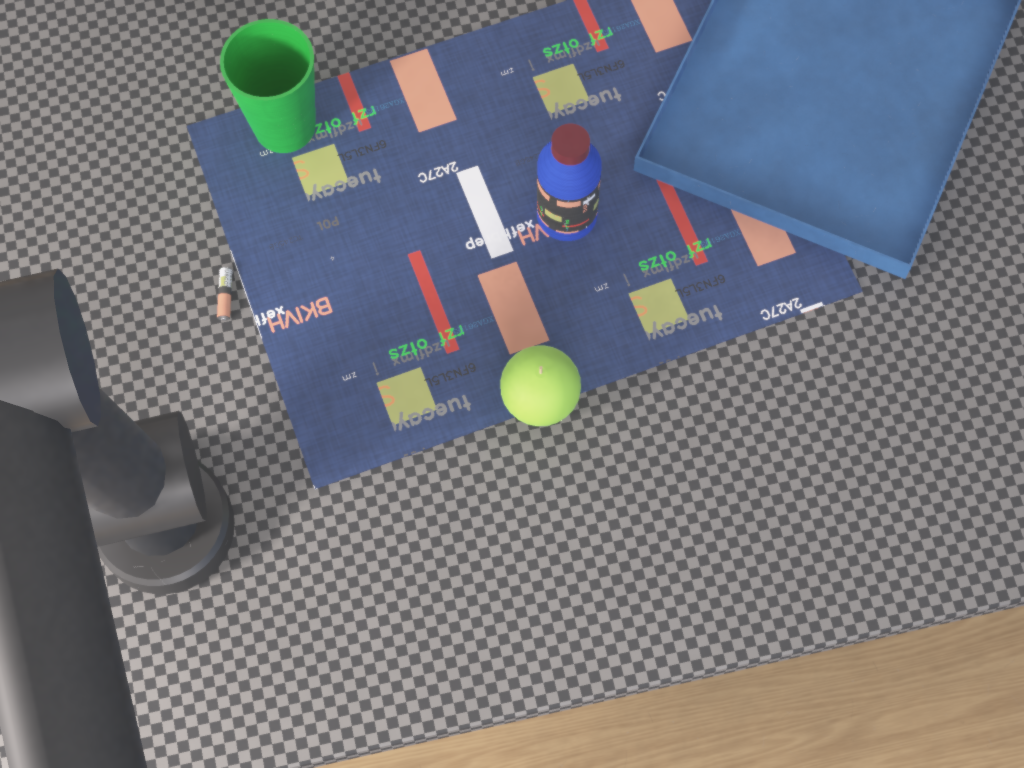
Give an estimate of the distance between the bottle at 568,184 and point 550,654. Give it in feet.
Answer:
Approx. 1.2 feet
If I'm looking through this camera, how far away is the battery at 224,294, in feet?
Answer:
Approx. 4.5 feet
How far away does the bottle at 568,184 sit from the point where this was shot, in feet?
Answer:
Approx. 4.3 feet
camera to point 66,230 distance pls
Give it in feet.
Answer:
Approx. 4.6 feet
In this picture, how far from the camera is the cup at 273,72, in feet?
Answer:
Approx. 4.6 feet
How far apart, point to point, are the cup at 273,72 and the battery at 224,294, in feet?
Answer:
Approx. 0.6 feet
Say the depth of point 793,48. Give it in feet.
Answer:
Approx. 4.8 feet
I want the one farther from the camera, point 970,716 or point 897,123.
Answer:
Point 970,716
